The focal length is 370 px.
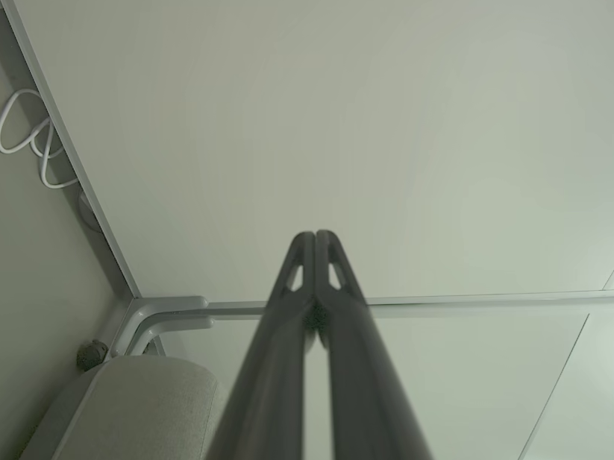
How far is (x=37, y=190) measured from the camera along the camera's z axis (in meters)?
0.722

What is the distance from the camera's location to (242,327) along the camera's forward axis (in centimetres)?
102.4

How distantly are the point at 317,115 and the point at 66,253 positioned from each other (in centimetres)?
60.9

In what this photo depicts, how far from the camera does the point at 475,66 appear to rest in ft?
1.941

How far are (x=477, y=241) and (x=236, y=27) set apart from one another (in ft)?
2.141

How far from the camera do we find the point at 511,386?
1120mm

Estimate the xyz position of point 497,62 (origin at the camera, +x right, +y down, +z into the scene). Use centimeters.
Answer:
(32.0, -28.3, 58.5)

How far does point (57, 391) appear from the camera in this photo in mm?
759

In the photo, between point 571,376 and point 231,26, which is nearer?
point 231,26

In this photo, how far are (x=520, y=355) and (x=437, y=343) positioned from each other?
25.6cm

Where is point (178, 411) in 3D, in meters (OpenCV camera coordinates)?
(-0.217, 0.310, 0.640)

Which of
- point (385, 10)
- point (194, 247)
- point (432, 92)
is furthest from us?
point (194, 247)

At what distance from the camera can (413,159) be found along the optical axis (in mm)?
700

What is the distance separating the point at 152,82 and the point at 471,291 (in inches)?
33.01

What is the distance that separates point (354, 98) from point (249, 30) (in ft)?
0.669

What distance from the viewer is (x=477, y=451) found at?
138.2cm

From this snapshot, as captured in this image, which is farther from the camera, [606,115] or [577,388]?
[577,388]

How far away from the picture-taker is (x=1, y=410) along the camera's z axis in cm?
62.7

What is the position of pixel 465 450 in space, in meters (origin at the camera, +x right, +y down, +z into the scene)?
(0.603, 0.843, 1.378)

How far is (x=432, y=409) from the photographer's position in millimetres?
1211

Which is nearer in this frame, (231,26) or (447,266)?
(231,26)

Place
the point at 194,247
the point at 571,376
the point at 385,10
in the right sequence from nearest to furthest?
the point at 385,10 < the point at 194,247 < the point at 571,376

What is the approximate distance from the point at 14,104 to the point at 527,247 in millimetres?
1082
